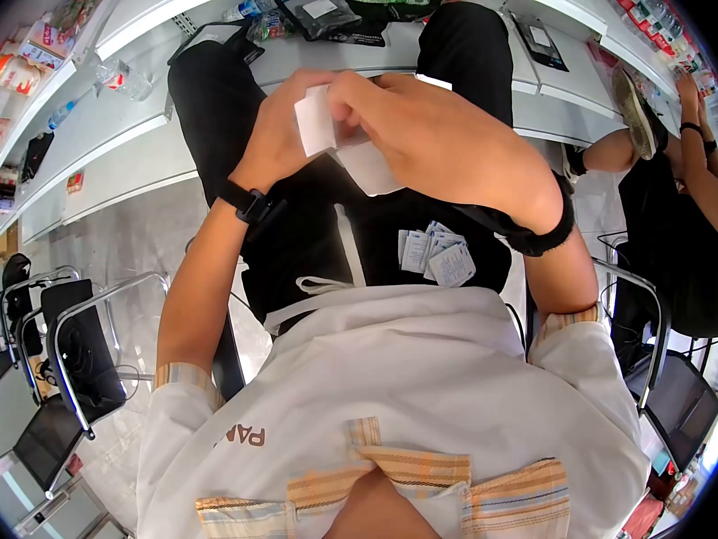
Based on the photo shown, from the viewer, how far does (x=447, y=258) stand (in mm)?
326

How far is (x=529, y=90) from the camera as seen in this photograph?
50.5 centimetres

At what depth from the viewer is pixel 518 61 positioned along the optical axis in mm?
490

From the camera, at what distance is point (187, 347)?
0.268 metres

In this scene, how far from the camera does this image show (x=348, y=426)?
19.7 centimetres

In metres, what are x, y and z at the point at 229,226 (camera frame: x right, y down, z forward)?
(-0.132, -0.044, 0.259)

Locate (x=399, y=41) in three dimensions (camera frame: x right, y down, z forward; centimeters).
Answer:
(10.8, -54.5, 49.0)

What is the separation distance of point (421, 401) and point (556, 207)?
182 mm

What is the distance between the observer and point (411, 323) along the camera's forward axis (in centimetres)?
30.2

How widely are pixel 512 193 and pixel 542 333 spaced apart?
0.691 feet

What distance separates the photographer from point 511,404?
0.610 feet

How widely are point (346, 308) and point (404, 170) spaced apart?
0.584ft

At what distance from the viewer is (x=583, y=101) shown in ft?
1.630

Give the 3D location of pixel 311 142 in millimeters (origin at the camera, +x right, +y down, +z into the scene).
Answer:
(-32, -89, 178)

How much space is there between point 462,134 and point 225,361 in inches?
14.72

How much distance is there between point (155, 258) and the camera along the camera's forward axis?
3.184ft
